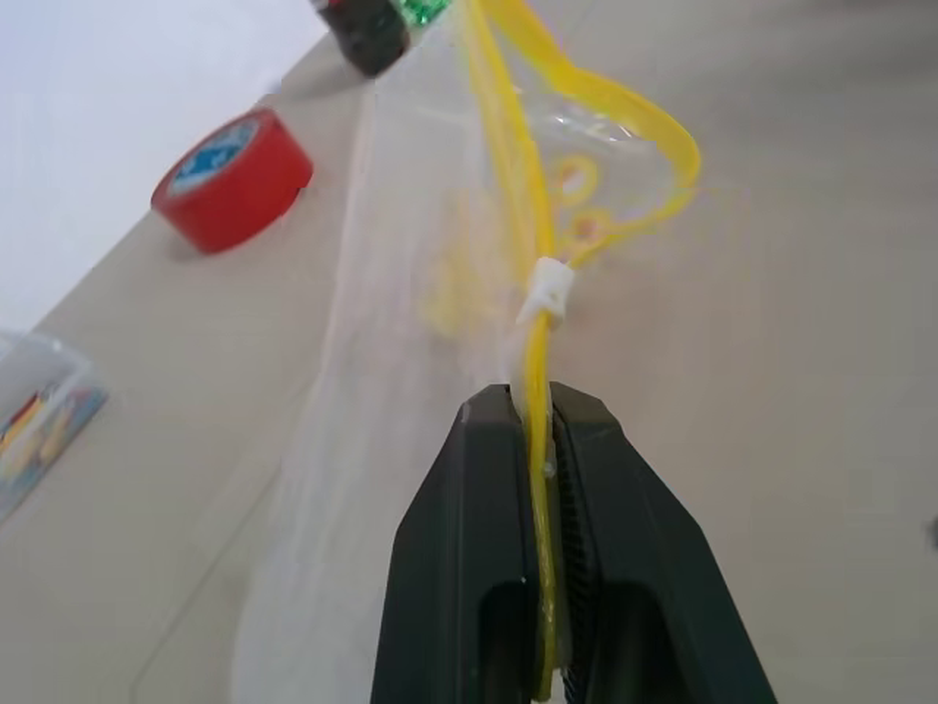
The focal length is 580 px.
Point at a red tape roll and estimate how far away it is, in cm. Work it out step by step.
Position in the image: (245, 172)
Endpoints: (177, 228), (292, 138)
Size in the image = √((292 − 177)² + (228 − 138)²) = 146 px
True size ≈ 9.9 cm
Depth = focal length × true size ÷ size in the image = 580 × 9.9 ÷ 146 = 39.3 cm
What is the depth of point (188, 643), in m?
0.198
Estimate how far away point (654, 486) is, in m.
0.069
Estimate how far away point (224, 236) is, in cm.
38.6
